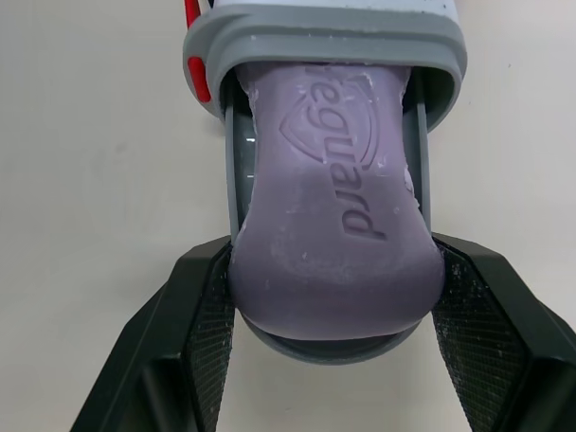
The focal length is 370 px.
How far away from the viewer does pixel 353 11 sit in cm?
8.0

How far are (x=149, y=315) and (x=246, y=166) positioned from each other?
4.6 cm

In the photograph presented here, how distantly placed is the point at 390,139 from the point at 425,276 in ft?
0.099

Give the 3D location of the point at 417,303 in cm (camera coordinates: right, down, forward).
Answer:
(2.7, 1.8, 7.7)

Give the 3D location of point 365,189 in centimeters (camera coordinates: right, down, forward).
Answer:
(1.6, -0.5, 7.6)

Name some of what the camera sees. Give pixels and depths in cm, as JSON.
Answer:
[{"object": "soap bar", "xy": [316, 152], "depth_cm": 7.8}]

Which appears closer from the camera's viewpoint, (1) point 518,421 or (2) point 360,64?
(1) point 518,421

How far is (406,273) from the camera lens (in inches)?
2.97

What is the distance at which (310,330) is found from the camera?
76mm

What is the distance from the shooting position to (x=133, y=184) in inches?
4.80

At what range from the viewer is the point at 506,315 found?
61 mm

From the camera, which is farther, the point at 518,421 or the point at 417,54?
the point at 417,54

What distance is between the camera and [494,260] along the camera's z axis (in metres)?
0.074

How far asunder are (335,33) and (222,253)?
5.5 cm

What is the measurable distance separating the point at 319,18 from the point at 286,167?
3.3 centimetres

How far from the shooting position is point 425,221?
0.305ft

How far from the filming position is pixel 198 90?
10.1cm
